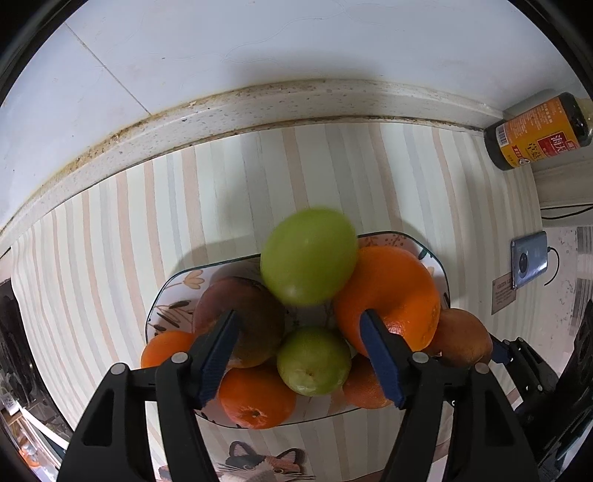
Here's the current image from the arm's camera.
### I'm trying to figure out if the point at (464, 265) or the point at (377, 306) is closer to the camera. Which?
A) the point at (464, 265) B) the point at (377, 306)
B

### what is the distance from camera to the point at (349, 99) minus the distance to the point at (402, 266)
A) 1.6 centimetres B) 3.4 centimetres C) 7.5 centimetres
B

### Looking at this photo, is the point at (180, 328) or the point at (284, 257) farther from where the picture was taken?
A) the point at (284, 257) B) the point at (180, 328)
B

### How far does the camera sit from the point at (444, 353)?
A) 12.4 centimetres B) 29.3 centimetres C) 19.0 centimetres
A

